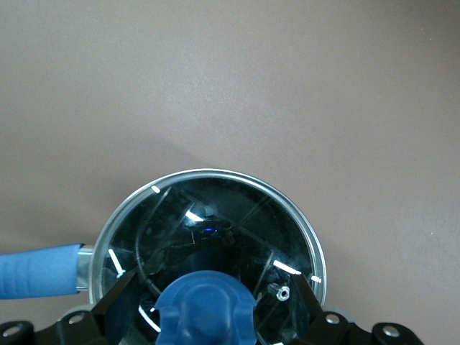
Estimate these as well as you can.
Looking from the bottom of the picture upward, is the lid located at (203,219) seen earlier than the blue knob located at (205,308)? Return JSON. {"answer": "no"}
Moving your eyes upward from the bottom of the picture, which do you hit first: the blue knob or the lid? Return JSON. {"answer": "the blue knob"}
